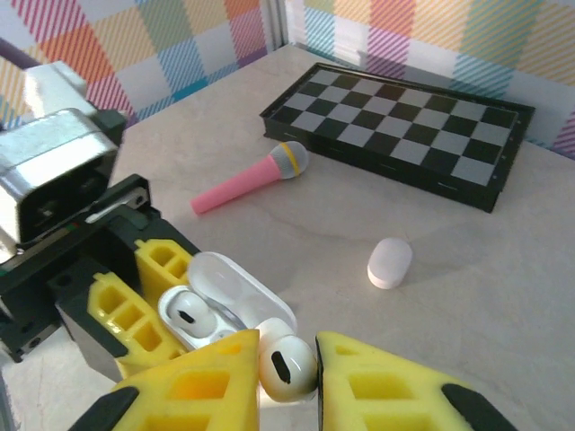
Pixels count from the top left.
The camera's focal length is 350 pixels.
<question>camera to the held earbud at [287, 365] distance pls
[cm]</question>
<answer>roughly 8.3 centimeters</answer>
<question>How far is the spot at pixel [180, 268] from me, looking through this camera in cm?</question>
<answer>roughly 18.1 centimeters</answer>
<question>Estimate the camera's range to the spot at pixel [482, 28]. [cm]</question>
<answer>roughly 49.6 centimeters</answer>
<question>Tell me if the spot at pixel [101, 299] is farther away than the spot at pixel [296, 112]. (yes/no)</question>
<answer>no</answer>
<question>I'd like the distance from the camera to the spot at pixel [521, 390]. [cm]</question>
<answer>roughly 31.4 centimeters</answer>
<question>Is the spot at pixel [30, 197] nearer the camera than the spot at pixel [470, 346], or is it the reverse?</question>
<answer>the spot at pixel [30, 197]</answer>
